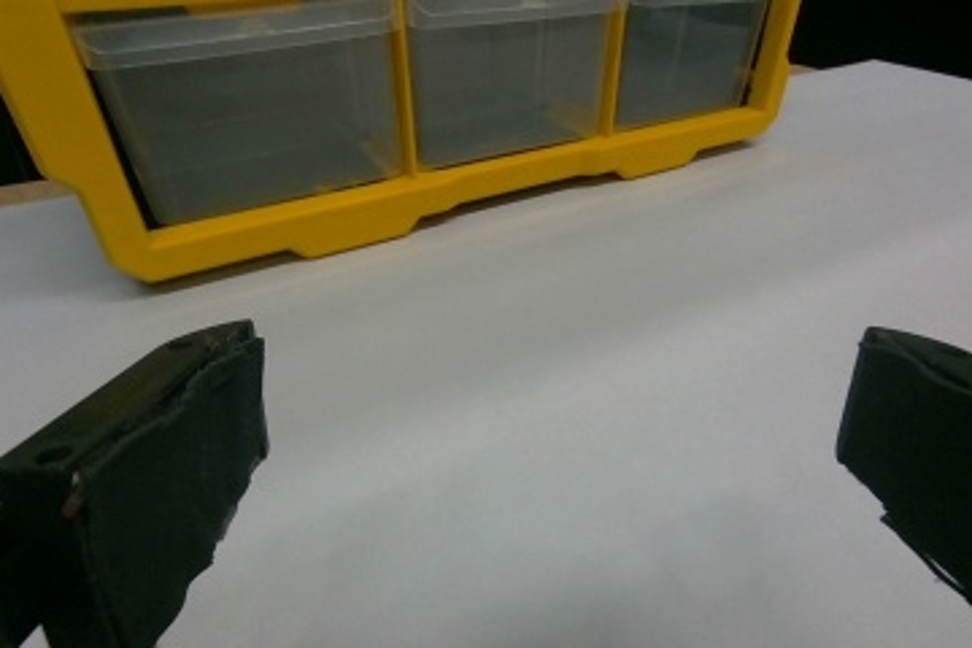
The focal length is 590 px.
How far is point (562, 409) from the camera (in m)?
0.198
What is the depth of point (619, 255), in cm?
28.1
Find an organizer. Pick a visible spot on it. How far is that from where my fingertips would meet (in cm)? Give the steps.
Where the fingertips would meet: at (546, 363), depth ~ 11.4 cm
Organizer: at (252, 128), depth ~ 24.7 cm
Ahead = object depth - fingertip depth = 24.7 - 11.4 = 13.3 cm
Right of the fingertips ~ -11.3 cm
Down from the fingertips ~ -9.0 cm
Straight-line distance = sqrt(ahead**2 + right**2 + down**2) = sqrt(13.3**2 + (-11.3)**2 + (-9.0)**2) = 19.6 cm
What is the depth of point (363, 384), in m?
0.208
